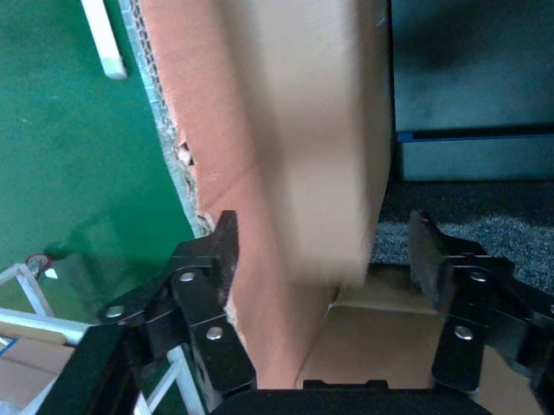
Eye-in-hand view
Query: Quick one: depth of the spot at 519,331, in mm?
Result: I'd say 100 millimetres.
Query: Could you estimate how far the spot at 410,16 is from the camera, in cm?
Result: It's 31.9 centimetres away.
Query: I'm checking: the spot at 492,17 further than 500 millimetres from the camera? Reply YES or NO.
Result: NO
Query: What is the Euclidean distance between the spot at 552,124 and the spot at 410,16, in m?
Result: Approximately 0.155 metres.
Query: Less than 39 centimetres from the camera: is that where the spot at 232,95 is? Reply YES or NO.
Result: YES
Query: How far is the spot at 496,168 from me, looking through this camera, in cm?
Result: Its depth is about 32.4 centimetres.
